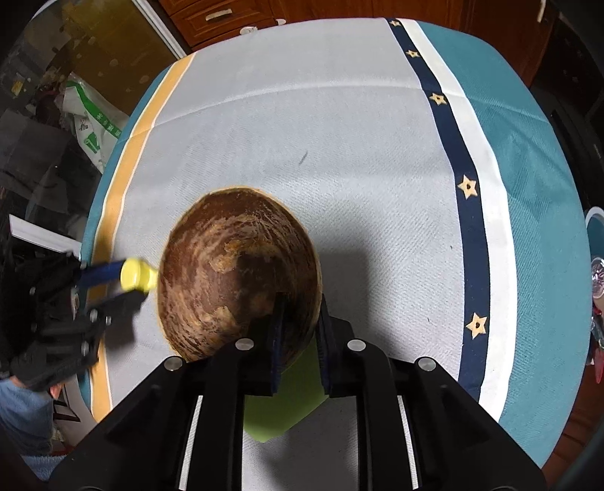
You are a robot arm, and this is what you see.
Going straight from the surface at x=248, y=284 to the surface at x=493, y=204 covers 17.4 cm.
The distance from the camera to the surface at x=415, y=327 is 11.5 cm.
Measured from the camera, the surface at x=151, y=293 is 16.2 cm away.
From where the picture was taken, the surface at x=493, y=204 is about 11.8 cm away.
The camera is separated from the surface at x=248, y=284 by 13.8 cm.
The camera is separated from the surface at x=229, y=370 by 6.3 cm.
